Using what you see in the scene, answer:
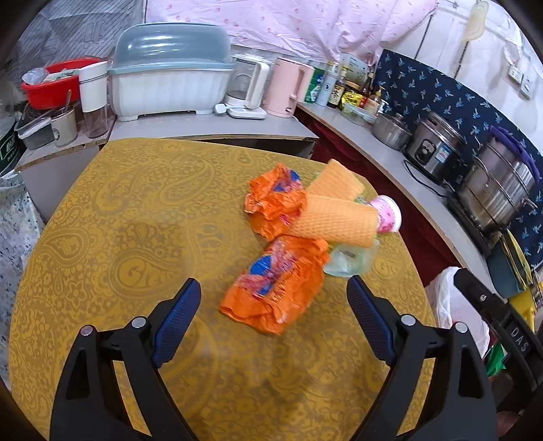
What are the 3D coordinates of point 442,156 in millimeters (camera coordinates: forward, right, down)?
(617, 701, -263)

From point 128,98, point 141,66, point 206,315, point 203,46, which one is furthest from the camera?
point 203,46

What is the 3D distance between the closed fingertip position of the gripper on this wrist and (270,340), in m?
0.122

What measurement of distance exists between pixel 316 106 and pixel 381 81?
585 millimetres

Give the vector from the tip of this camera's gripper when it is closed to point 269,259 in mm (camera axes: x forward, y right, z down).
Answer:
(132, -3, 16)

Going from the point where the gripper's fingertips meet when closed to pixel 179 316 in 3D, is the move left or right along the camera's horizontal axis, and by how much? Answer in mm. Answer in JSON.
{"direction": "left", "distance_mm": 43}

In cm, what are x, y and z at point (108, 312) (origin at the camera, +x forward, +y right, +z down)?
(16.3, -18.5, 10.5)

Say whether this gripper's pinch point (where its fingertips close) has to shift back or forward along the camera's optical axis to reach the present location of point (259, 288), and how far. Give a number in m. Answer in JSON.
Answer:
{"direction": "forward", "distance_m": 0.099}

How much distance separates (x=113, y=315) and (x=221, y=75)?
64.9cm

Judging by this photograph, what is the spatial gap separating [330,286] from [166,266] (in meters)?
0.215

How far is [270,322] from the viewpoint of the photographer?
19.1cm

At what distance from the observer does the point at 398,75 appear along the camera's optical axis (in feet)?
2.763

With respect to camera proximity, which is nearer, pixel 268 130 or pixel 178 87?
pixel 178 87

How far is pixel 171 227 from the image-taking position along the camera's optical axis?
0.875 ft

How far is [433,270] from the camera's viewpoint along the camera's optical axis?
52.0cm

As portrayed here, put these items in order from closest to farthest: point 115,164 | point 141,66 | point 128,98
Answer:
point 115,164, point 141,66, point 128,98

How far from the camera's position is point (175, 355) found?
0.164m

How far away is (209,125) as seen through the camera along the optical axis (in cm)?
56.3

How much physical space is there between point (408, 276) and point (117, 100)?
83.8 cm

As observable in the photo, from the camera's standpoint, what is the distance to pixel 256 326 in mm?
192

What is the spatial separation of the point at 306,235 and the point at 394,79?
4.155 ft

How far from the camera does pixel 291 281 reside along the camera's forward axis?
0.764 feet

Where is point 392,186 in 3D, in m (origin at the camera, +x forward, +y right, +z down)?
(0.584, 0.385, -0.107)

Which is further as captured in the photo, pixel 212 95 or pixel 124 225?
pixel 212 95

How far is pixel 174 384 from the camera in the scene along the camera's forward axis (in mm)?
141

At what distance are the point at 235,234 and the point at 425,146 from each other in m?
0.840

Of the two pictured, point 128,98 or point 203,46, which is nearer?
point 128,98
